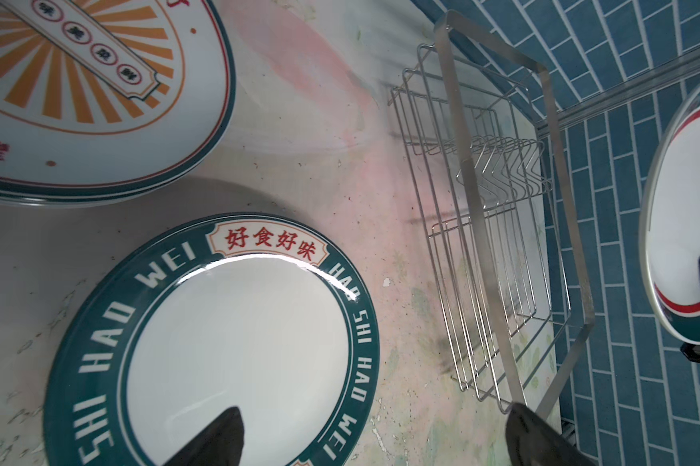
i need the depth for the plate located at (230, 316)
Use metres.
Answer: 0.197 m
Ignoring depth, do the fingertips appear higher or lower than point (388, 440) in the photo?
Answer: higher
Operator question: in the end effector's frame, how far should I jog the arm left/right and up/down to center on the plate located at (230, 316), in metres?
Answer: left: 0.103 m, down: 0.034 m
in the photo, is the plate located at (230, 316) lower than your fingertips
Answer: no
